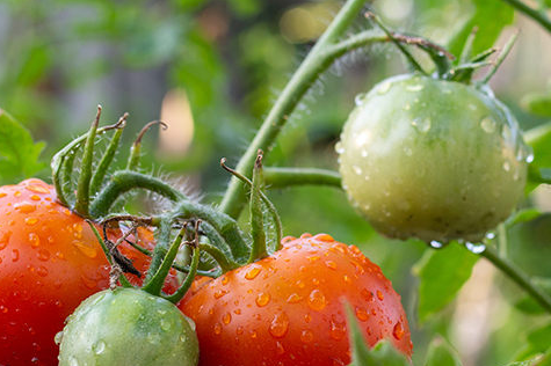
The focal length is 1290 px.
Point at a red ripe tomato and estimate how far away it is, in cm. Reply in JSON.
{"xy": [14, 293], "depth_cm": 33.7}
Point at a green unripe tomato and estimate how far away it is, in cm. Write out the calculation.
Position in the image: (432, 160)
Opposite edges: (339, 141), (524, 178)
Span in pixels = √((524 - 339)² + (178 - 141)²) = 189 px
Actual span ≈ 5.4 cm
Distance from the camera = focal length × actual span / span in pixels = 1290 × 5.4 / 189 = 36.9 cm
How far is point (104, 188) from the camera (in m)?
0.357
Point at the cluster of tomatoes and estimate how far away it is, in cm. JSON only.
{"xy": [229, 321], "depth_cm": 33.8}
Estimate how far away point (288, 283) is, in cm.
34.2
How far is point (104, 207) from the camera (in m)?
0.355
